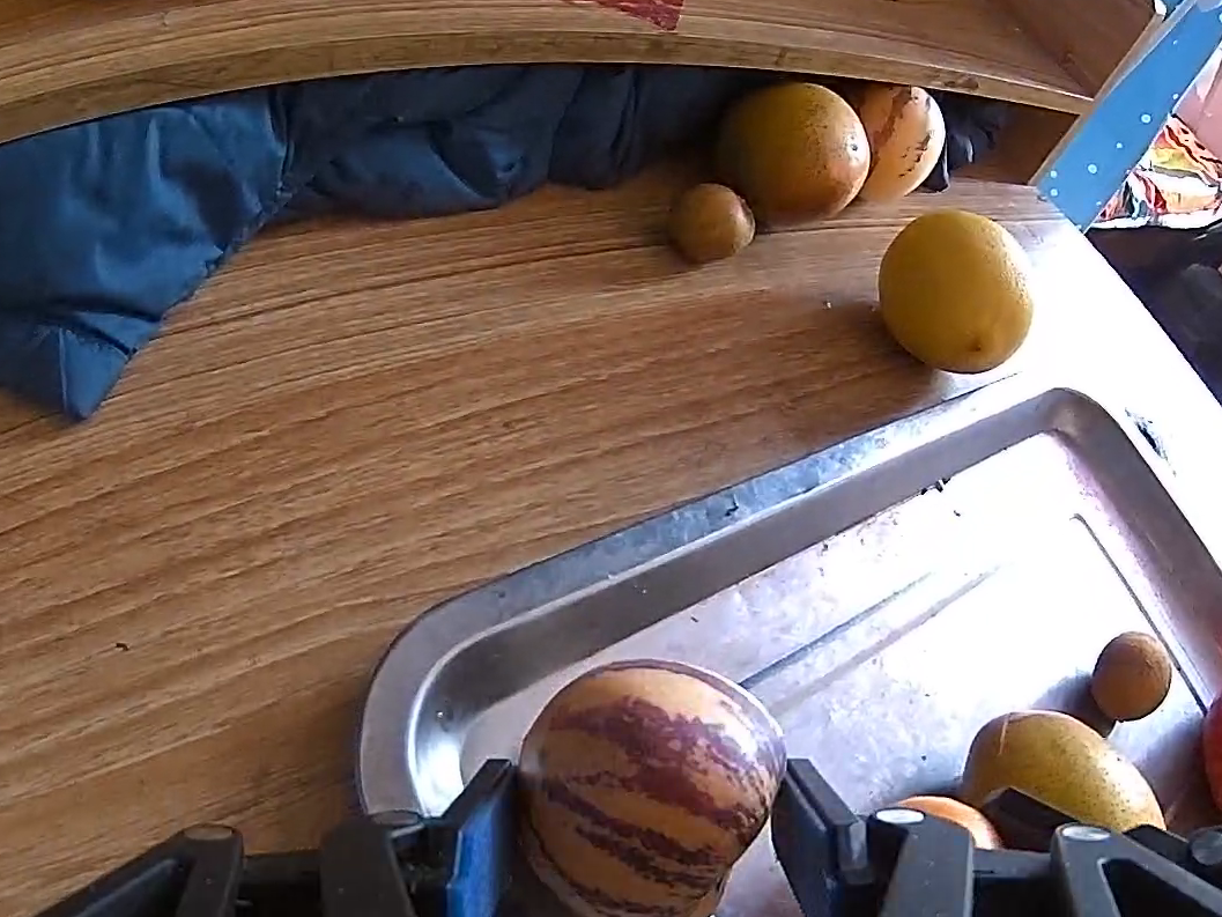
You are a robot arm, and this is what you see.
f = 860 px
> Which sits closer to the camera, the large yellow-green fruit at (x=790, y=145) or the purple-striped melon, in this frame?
purple-striped melon
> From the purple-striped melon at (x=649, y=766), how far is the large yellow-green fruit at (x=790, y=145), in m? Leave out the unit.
0.229
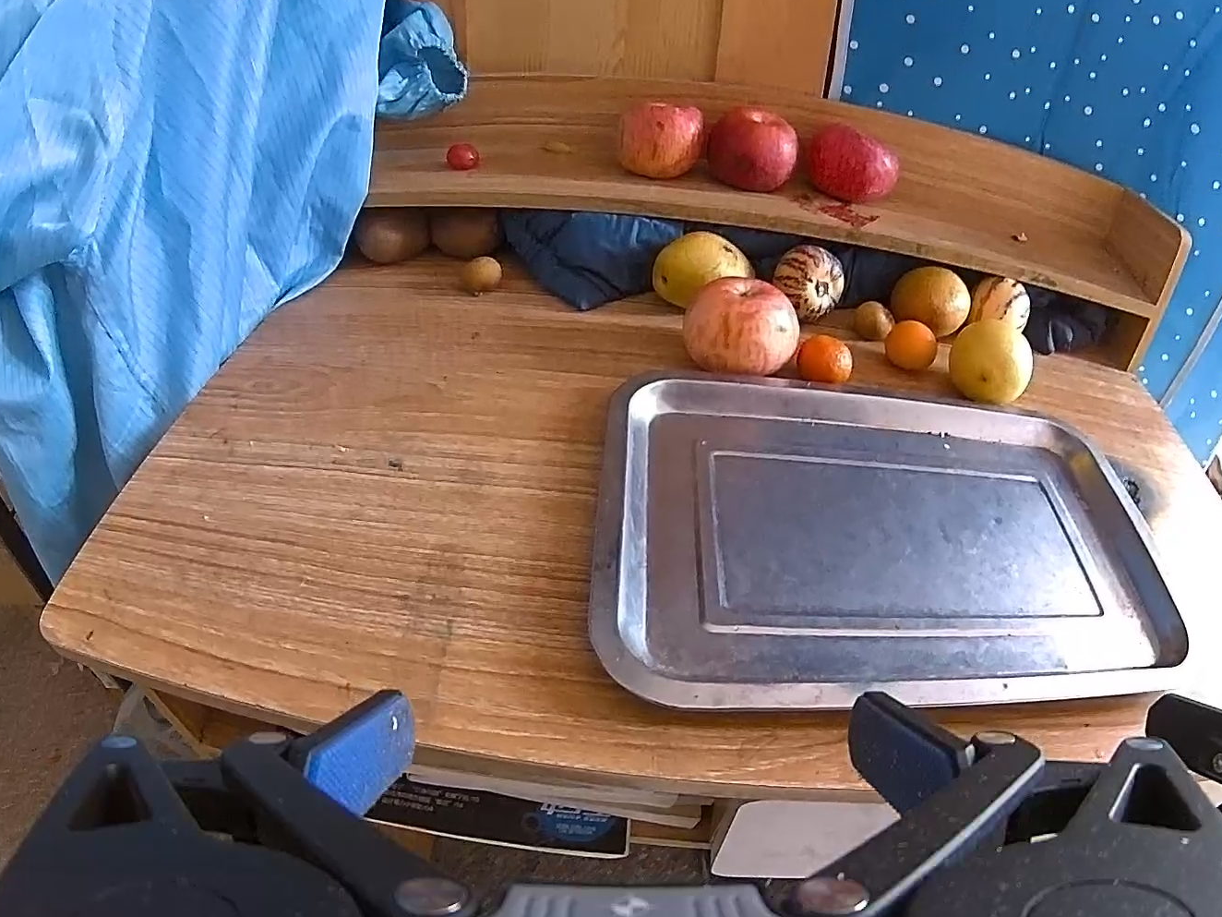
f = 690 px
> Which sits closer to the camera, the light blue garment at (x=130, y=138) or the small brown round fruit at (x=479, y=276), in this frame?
light blue garment
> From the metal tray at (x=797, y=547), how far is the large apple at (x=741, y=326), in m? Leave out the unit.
0.133
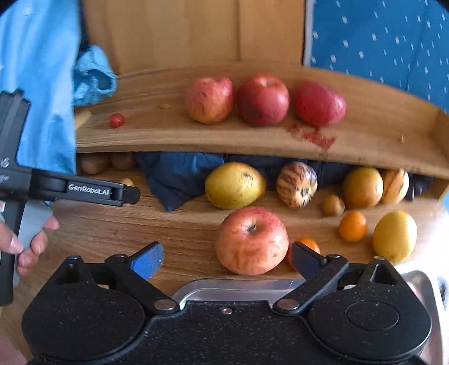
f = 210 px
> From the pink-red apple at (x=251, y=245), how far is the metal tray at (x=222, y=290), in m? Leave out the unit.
0.051
